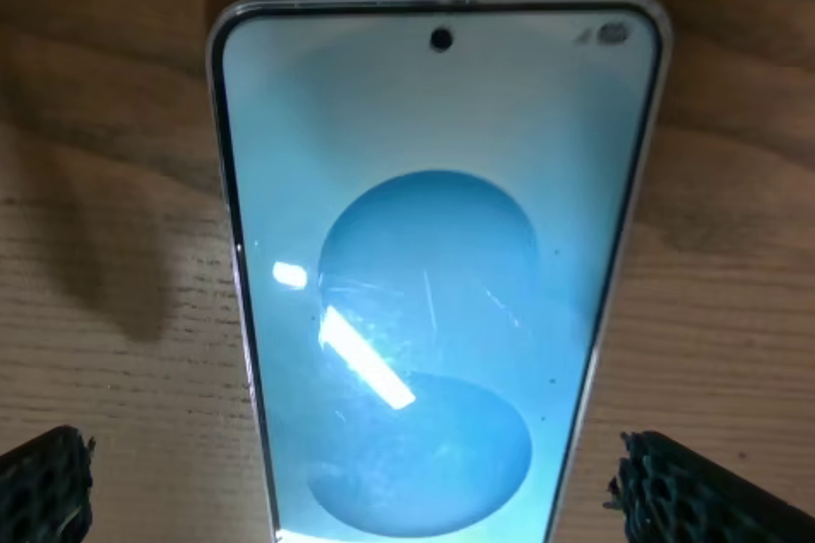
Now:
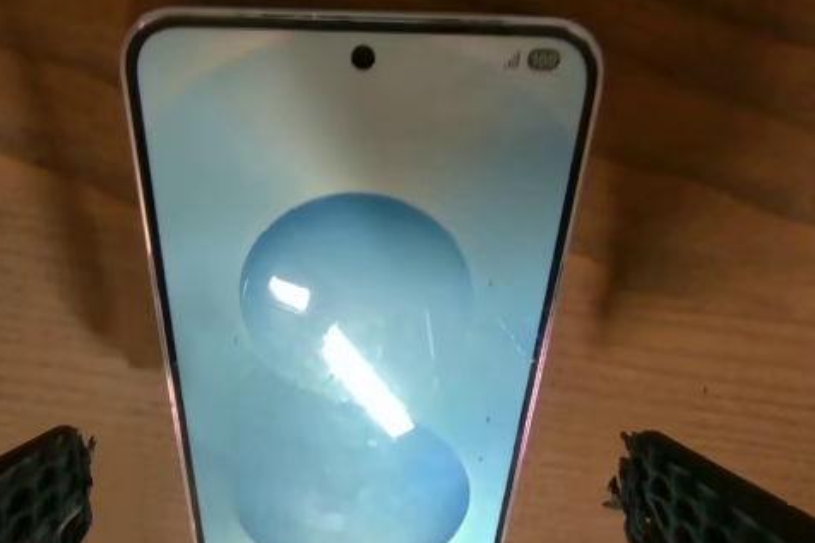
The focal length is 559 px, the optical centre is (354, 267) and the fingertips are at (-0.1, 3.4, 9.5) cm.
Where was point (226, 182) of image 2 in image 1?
[308, 166]
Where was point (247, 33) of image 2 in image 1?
[331, 20]
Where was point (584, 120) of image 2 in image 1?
[650, 92]
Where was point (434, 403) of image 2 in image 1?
[500, 369]
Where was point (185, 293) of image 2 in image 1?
[266, 276]
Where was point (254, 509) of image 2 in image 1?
[326, 481]
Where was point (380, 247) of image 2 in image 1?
[454, 223]
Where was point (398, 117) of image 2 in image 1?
[473, 95]
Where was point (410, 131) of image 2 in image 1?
[484, 108]
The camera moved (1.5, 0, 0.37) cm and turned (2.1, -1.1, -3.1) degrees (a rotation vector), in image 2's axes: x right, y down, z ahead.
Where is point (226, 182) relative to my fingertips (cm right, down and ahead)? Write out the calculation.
Match in image 1: (308, 166)
Lens distortion: small
Without the rotation = (308, 166) rotated by (-2.1, 1.1, 3.1) degrees = (324, 185)
Parallax in x = 324 - 226 = 98 px
Pixels from centre = 324 - 354 = -30 px
Depth = (focal length × move right - pixels from centre × move ahead) / parallax = (559 × 1.5 - (-30) × 0.37) / 98 = (838.5 - (-11.1)) / 98 = 849.6 / 98 = 8.7 cm
Right of the camera = (x - centre x) × depth / focal length = (226 - 354) × 8.7 / 559 = -2.0 cm
Down from the camera = (y - centre y) × depth / focal length = (182 - 267) × 8.7 / 559 = -1.3 cm
Offset = (right, down, depth) - fingertips = (-2.0, -1.3, 8.7) - (-0.1, 3.4, 9.5) = (-1.9, -4.7, -0.8) cm
Would closing now pinch that exact spot? no
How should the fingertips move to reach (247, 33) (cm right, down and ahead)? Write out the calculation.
Match in image 1: (331, 20)
Lens distortion: small
Without the rotation = (331, 20) rotated by (-2.1, 1.1, 3.1) degrees = (355, 44)
Parallax in x = 355 - 247 = 108 px
Pixels from centre = 355 - 354 = 1 px
Depth = (focal length × move right - pixels from centre × move ahead) / parallax = (559 × 1.5 - 1 × 0.37) / 108 = (838.5 - 0.37) / 108 = 838.13 / 108 = 7.8 cm
Right of the camera = (x - centre x) × depth / focal length = (247 - 354) × 7.8 / 559 = -1.5 cm
Down from the camera = (y - centre y) × depth / focal length = (33 - 267) × 7.8 / 559 = -3.3 cm
Offset = (right, down, depth) - fingertips = (-1.5, -3.3, 7.8) - (-0.1, 3.4, 9.5) = (-1.4, -6.7, -1.7) cm
Would closing now pinch that exact spot? no
